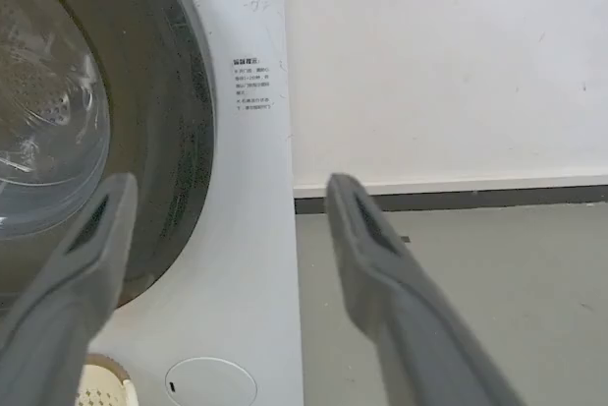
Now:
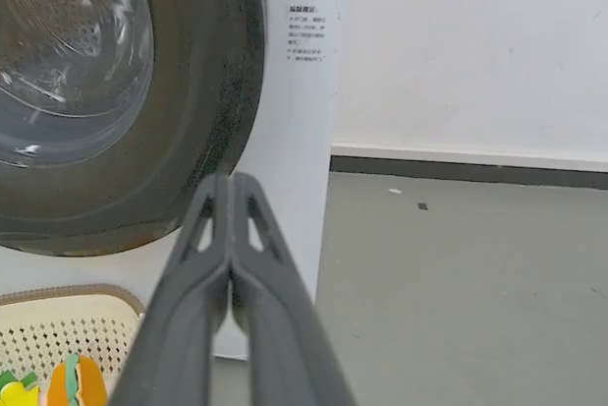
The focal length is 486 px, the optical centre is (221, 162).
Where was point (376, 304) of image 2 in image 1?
[369, 344]
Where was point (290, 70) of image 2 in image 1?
[241, 119]
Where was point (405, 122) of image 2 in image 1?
[376, 159]
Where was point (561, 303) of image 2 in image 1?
[552, 322]
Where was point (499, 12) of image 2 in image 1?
[448, 45]
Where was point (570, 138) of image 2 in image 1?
[536, 157]
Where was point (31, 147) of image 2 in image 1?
out of view
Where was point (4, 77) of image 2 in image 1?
out of view
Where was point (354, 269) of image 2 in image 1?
[342, 311]
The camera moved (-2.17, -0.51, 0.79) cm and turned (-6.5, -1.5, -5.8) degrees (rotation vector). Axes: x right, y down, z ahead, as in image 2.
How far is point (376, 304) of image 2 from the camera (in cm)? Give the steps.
Match in image 1: (369, 344)
Lens distortion: small
Corrected for the turn = (369, 344) rotated by (6.5, 1.5, 5.8) degrees = (361, 299)
Disparity in x = 361 − 376 = -15 px
Pixels from centre = 361 − 221 = 140 px
Depth = (focal length × move right − pixels from centre × move ahead) ÷ disparity = (486 × (-2.17) − 140 × 0.79) ÷ (-15) = (-1054.62 − 110.6) ÷ (-15) = -1165.22 ÷ (-15) = 77.7 cm
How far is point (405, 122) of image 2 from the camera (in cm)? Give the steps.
Match in image 1: (376, 159)
Lens distortion: small
Corrected for the turn = (376, 159) rotated by (6.5, 1.5, 5.8) degrees = (393, 120)
Disparity in x = 393 − 405 = -12 px
Pixels from centre = 393 − 221 = 172 px
Depth = (focal length × move right − pixels from centre × move ahead) ÷ disparity = (486 × (-2.17) − 172 × 0.79) ÷ (-12) = (-1054.62 − 135.88) ÷ (-12) = -1190.5 ÷ (-12) = 99.2 cm
